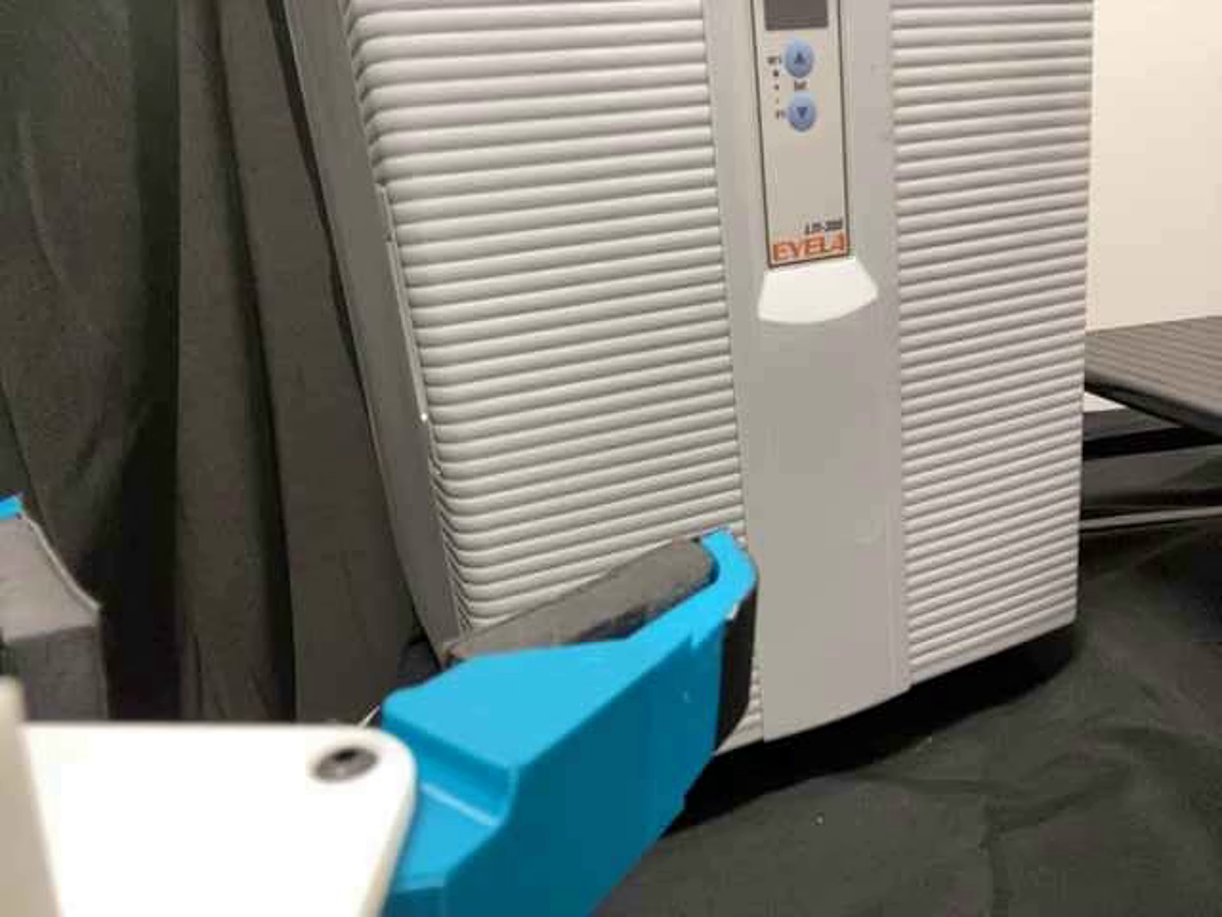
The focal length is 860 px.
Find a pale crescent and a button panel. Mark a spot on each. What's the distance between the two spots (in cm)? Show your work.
Pale crescent: pixel (818, 293), depth: about 32.8 cm
Button panel: pixel (802, 115), depth: about 31.2 cm
Difference across the image: about 6.2 cm
Depth difference = 32.8 - 31.2 = 1.6 cm
Distance = sqrt(difference across the image^2 + depth difference^2) = sqrt(6.2^2 + 1.6^2) = 6.4 cm
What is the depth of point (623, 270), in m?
0.301
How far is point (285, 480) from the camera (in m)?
0.574
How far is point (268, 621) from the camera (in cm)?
59.8
